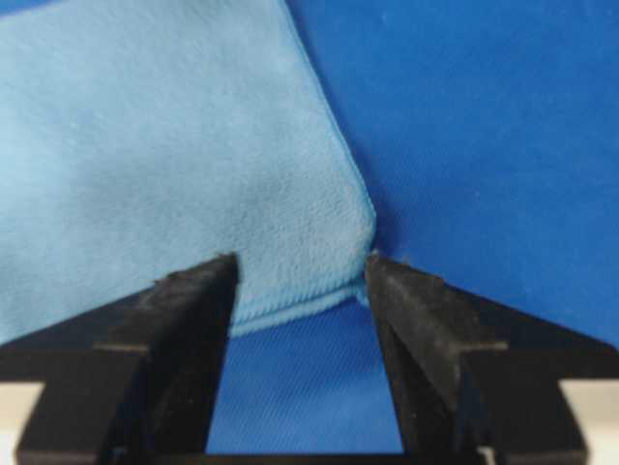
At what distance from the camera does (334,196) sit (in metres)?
0.240

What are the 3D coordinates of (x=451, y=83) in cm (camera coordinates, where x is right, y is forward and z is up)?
(5.9, 25.6, 6.4)

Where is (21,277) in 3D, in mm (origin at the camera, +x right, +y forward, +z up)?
(-104, 230, -13)

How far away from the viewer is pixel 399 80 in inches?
10.16

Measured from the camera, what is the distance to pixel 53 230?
0.774 ft

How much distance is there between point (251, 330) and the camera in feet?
0.750

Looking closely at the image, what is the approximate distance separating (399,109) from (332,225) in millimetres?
58

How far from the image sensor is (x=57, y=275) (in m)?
0.230

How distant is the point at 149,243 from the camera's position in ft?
0.776

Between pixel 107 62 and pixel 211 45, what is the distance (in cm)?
4.3

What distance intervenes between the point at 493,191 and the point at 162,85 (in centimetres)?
13.9

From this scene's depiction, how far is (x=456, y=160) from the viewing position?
9.70 inches

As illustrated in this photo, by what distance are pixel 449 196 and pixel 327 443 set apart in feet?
0.336

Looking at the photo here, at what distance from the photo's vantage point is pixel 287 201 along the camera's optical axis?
0.786 feet

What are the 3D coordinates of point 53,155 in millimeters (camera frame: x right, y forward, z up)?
(-99, 246, 34)

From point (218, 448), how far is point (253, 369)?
0.029 meters

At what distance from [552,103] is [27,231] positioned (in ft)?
0.689

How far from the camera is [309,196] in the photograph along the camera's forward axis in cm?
24.0
